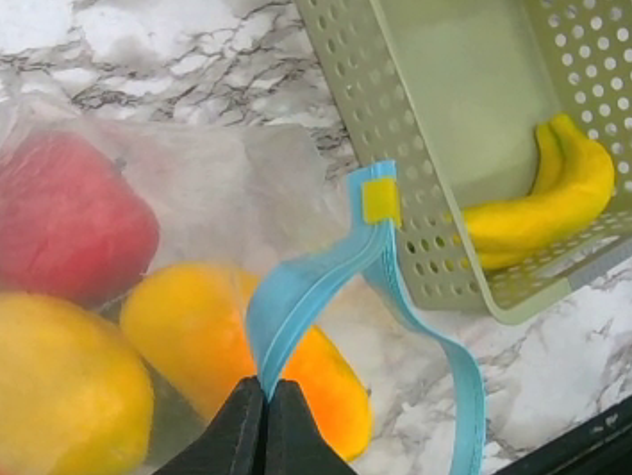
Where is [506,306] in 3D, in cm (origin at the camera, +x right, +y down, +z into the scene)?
(11.2, 4.1, 41.4)

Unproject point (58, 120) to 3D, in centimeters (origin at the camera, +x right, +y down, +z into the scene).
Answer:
(-13.8, -6.2, 37.7)

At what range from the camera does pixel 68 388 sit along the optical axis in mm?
240

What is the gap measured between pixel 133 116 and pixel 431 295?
212 mm

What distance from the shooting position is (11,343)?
25.0 cm

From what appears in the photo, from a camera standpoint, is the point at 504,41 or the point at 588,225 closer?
the point at 588,225

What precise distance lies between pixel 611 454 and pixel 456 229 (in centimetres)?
27.8

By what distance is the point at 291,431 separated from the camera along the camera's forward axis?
0.350 ft

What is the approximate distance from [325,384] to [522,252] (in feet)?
0.74

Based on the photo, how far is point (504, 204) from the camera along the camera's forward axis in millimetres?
445

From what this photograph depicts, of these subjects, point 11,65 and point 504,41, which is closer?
point 11,65

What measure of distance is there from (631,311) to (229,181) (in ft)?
1.19

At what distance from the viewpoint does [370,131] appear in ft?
1.44

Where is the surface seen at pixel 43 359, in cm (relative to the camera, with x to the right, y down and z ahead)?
(-9.8, 4.4, 24.6)

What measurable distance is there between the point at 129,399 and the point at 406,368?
25.6cm

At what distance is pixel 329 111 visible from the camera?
0.46 m

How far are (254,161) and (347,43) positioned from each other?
88mm

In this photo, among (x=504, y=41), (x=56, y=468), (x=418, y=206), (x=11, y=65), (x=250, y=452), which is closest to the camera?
(x=250, y=452)

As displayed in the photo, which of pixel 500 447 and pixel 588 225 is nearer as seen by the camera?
pixel 588 225

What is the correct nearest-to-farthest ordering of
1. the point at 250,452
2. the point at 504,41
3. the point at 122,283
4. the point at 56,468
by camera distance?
the point at 250,452 < the point at 56,468 < the point at 122,283 < the point at 504,41

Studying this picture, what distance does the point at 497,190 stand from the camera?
51.6cm

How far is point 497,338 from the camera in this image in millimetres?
506

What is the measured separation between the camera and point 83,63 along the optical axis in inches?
15.40
